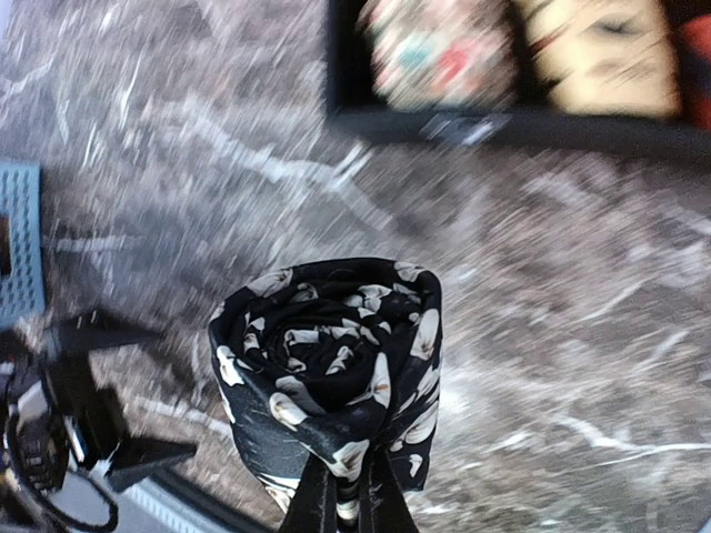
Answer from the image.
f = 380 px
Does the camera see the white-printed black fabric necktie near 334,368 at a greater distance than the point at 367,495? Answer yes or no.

yes

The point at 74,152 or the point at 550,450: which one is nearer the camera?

the point at 550,450

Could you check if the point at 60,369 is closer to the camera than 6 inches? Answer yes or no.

no

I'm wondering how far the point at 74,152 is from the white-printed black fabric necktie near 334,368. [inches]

16.6 inches

